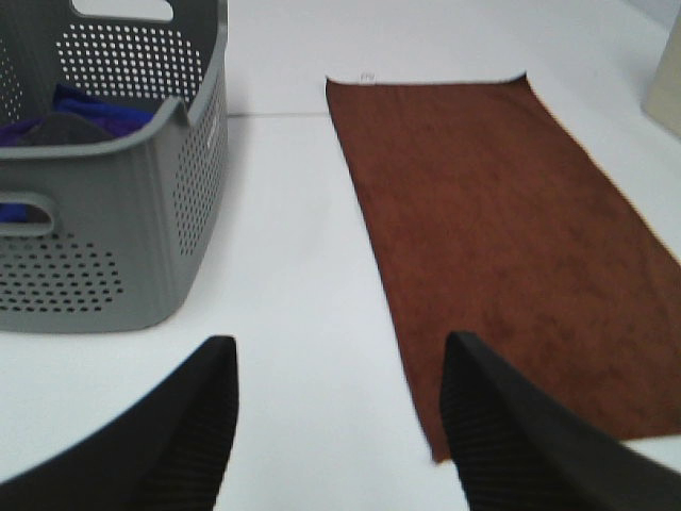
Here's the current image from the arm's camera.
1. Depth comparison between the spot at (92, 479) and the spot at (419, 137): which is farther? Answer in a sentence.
Of the spot at (92, 479) and the spot at (419, 137), the camera is farther from the spot at (419, 137).
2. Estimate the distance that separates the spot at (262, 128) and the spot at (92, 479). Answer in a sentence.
In the real scene, the spot at (262, 128) and the spot at (92, 479) are separated by 664 millimetres, point to point.
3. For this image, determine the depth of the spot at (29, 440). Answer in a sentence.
The spot at (29, 440) lies at roughly 378 millimetres from the camera.
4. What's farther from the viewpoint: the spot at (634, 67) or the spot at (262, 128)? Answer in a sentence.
Of the spot at (634, 67) and the spot at (262, 128), the one farther from the camera is the spot at (634, 67).
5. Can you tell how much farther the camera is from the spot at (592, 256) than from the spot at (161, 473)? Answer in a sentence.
The distance from the camera to the spot at (592, 256) exceeds that to the spot at (161, 473) by 504 millimetres.
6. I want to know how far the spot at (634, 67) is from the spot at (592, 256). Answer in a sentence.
The 3D distance between the spot at (634, 67) and the spot at (592, 256) comes to 543 millimetres.
